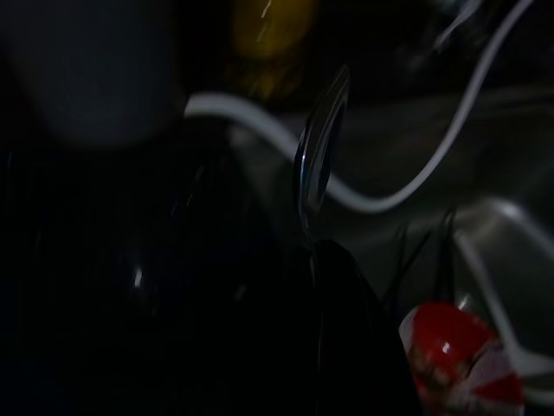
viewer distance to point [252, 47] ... 31.1 centimetres.
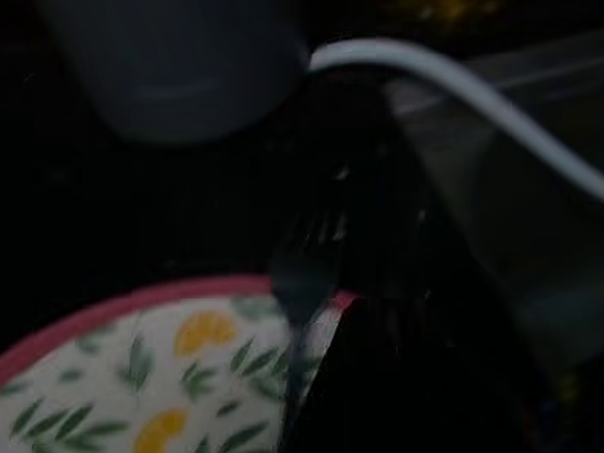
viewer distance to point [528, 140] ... 31.3 centimetres.
